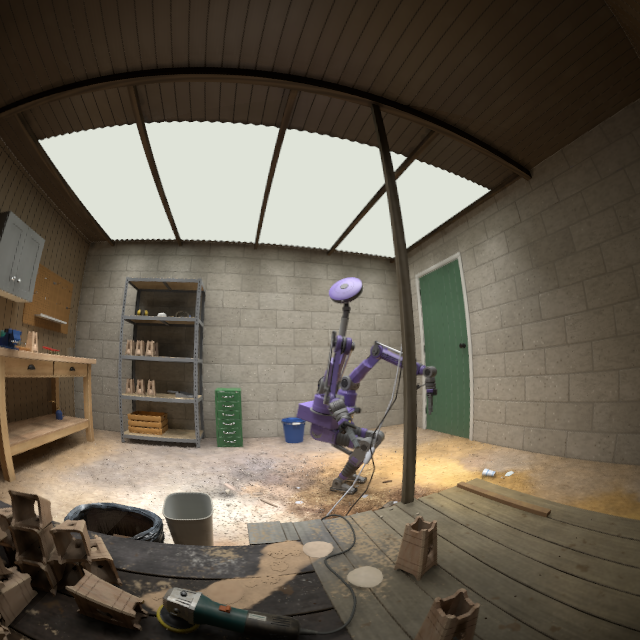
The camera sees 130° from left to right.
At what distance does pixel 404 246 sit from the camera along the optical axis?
1169mm

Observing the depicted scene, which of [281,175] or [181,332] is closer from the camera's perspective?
[281,175]

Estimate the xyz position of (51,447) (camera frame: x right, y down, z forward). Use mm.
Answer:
(-2497, 1186, 1567)

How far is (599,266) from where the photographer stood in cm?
128.2

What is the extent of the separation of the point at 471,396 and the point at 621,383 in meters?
1.596

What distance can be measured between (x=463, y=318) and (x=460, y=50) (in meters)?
2.506

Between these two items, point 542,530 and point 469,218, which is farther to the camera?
point 469,218

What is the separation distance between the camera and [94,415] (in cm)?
256.9

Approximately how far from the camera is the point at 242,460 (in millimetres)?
2269

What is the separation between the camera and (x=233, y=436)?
2697 mm

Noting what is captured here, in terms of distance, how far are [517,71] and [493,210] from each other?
1543 mm

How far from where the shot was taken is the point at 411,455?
101.5 cm

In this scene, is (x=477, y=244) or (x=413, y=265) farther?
(x=413, y=265)

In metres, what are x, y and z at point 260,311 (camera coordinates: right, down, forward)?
(-0.735, -0.105, 3.425)

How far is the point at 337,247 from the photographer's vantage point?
369.5 centimetres

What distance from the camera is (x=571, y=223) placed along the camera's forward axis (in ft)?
4.857

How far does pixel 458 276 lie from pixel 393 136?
1.749 metres

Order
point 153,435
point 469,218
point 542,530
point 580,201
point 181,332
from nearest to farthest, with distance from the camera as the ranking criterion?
1. point 542,530
2. point 580,201
3. point 153,435
4. point 469,218
5. point 181,332

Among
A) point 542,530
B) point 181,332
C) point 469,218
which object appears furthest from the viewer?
point 181,332

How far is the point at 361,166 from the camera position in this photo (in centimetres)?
205.8

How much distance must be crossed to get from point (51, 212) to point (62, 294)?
954 mm

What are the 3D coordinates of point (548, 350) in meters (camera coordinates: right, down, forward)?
(1.847, 0.247, 1.745)

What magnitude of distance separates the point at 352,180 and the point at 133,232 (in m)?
2.645
